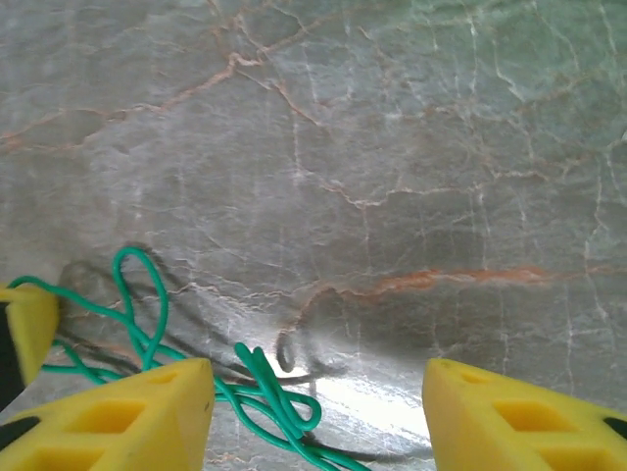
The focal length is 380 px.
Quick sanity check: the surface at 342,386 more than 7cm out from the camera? Yes
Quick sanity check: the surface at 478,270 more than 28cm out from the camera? No
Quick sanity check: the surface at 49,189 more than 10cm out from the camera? Yes
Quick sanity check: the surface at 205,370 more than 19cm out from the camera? No
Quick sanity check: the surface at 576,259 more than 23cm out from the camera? No
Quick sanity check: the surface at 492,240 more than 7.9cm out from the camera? Yes
